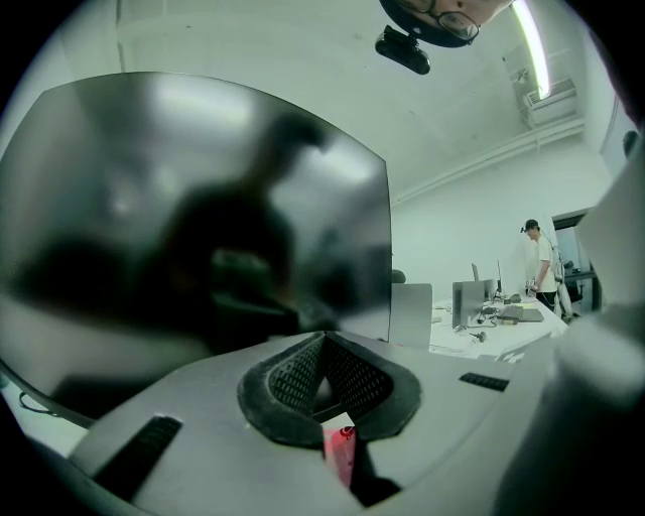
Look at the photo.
What's the additional depth of pixel (407, 173) compared with pixel (323, 218) (inches)? ~109.7in
Is pixel (389, 161) or is pixel (325, 190) the farther one from the camera? pixel (389, 161)
How far back from the lens is pixel (401, 147) (inches)? ~90.9in
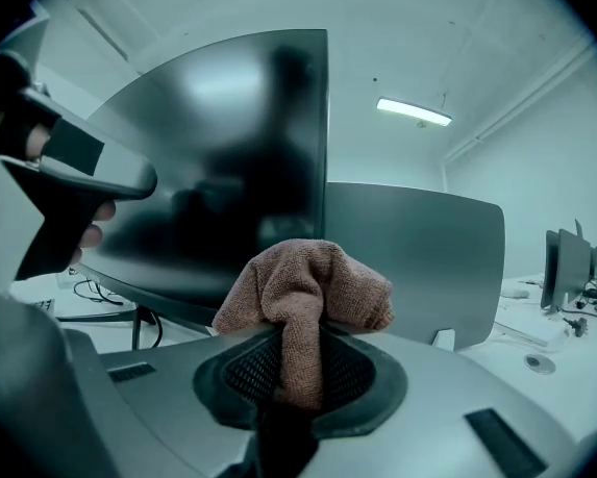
How far back from the lens is pixel (341, 120) (inches)? ~96.4in
